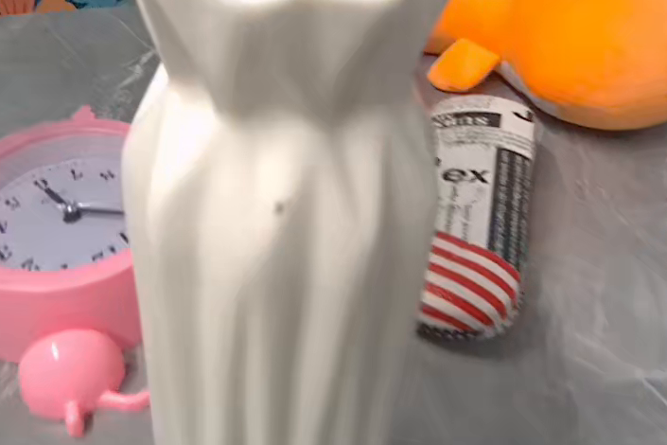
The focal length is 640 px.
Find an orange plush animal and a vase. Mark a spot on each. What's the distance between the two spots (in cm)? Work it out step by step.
Orange plush animal: at (597, 28), depth ≈ 33.3 cm
Vase: at (256, 254), depth ≈ 10.4 cm
Difference in the image plane ≈ 18.9 cm
Depth difference = 33.3 - 10.4 = 22.9 cm
Distance = sqrt(difference in the image plane^2 + depth difference^2) = sqrt(18.9^2 + 22.9^2) = 29.7 cm
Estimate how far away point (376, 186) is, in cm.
10.5
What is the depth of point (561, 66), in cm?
34.5
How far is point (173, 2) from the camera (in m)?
0.092
